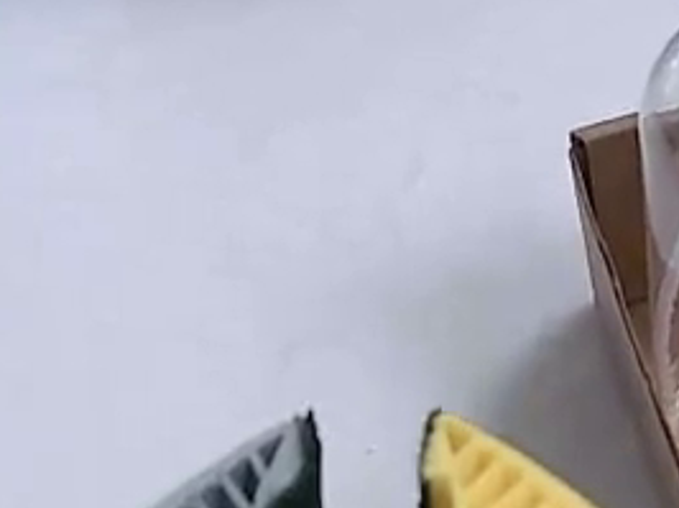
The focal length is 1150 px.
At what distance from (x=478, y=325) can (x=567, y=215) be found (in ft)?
0.125

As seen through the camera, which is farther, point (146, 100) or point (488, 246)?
point (146, 100)

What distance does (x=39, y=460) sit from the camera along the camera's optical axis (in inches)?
10.51

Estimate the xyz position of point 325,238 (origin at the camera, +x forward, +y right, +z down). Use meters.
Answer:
(0.290, -0.003, -0.004)

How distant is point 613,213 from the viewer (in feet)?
0.753

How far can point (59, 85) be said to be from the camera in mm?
360

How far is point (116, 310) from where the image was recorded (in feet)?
0.957

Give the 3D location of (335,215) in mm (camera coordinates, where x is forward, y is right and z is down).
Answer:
(295, -1, -10)

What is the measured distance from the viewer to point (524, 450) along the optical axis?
23.7 centimetres

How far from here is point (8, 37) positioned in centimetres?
38.4

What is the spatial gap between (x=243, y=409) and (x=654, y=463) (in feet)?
0.305

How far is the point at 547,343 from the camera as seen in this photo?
0.252 meters

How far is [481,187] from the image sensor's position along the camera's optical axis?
28.9 cm

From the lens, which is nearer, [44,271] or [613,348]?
[613,348]

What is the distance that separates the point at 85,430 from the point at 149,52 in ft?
0.450

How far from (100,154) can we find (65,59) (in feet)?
0.166

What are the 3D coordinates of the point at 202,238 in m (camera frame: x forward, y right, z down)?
(0.301, -0.035, -0.004)

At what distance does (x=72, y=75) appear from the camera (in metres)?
0.362

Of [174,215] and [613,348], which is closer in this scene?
[613,348]

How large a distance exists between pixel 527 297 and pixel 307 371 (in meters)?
0.053

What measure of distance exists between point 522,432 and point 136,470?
86mm
